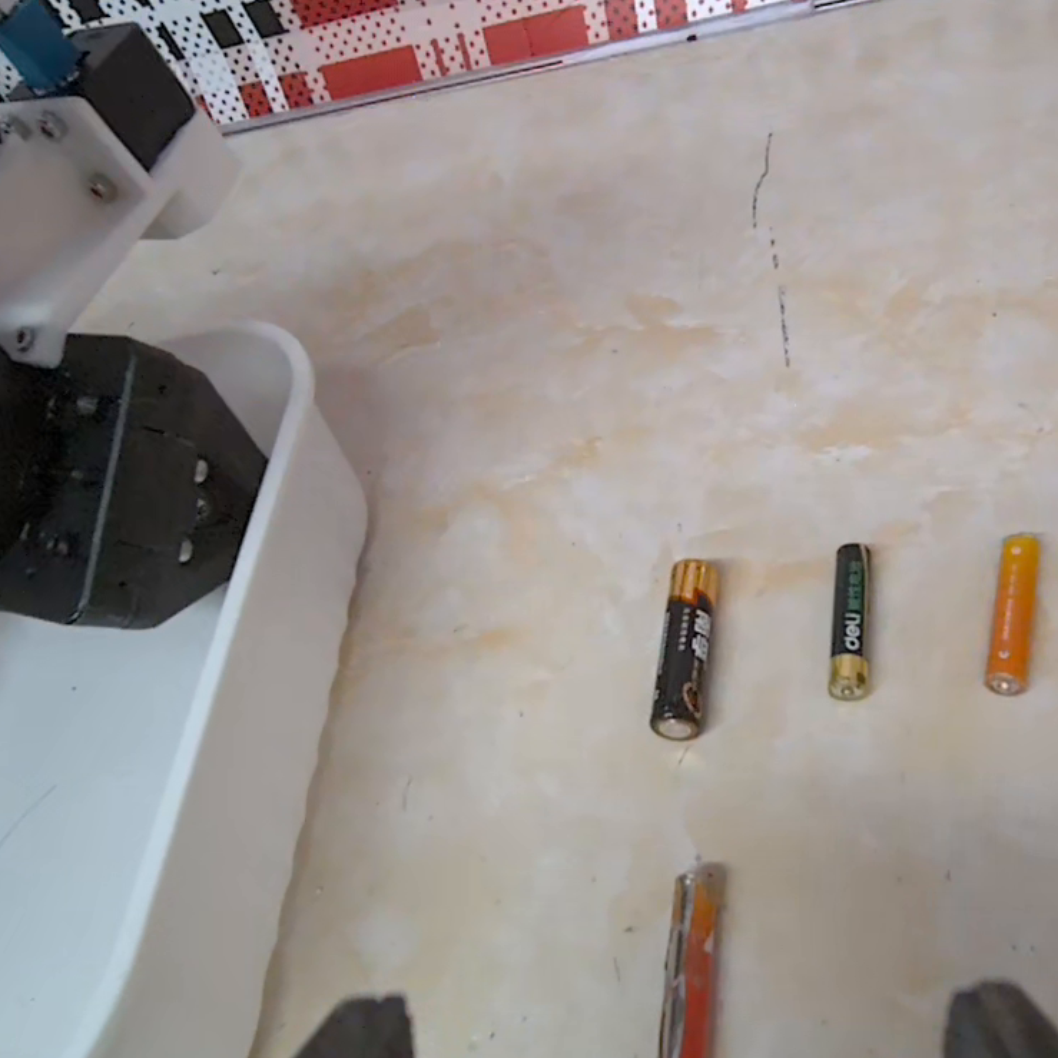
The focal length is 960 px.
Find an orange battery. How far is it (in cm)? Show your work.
Location: (1015, 600)
Endpoints: (1004, 695), (1025, 534)
Size in the image = sqrt((1025 - 1004)^2 + (695 - 534)^2) = 162 px
Real size ≈ 4.4 cm
Distance from the camera = focal length * real size / size in the image = 960 * 4.4 / 162 = 26.1 cm
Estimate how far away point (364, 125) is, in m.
0.560
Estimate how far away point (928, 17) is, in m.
0.472
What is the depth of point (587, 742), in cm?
27.7
